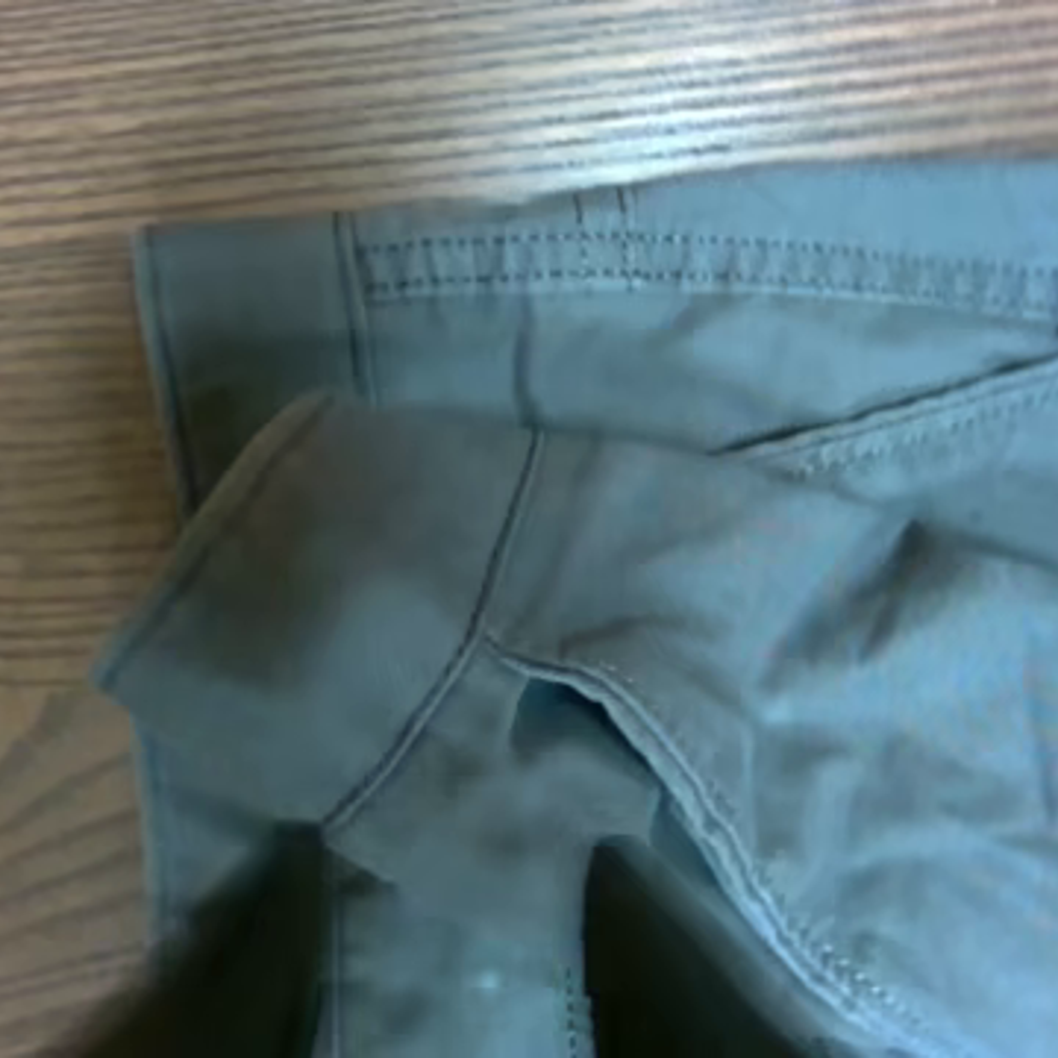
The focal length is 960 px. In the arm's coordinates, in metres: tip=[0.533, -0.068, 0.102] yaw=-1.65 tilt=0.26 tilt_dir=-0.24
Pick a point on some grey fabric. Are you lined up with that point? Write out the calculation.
Grey fabric: at (800, 539)
Where the gripper would land: (437, 598)
Offset right in the image ~ 0.074 m
Offset up in the image ~ 0.013 m
Image right, in the arm's axes = (cos(yaw), sin(yaw)) = (cos(-1.65), sin(-1.65)) = (-0.079, -0.997)
Image up, in the arm's axes = (-sin(yaw), cos(yaw)) = (0.997, -0.079)
Move = offset right * image right + offset up * image up = 0.074 * (-0.079, -0.997) + 0.013 * (0.997, -0.079) = (0.007, -0.075) m
Target = tip + move = (0.533, -0.068) + (0.007, -0.075) = (0.540, -0.143) m
Distance to move = sqrt(0.007**2 + (-0.075)**2) = 0.075 m
Lined up (within 0.02 m)? 0.075 >= 0.02, so no
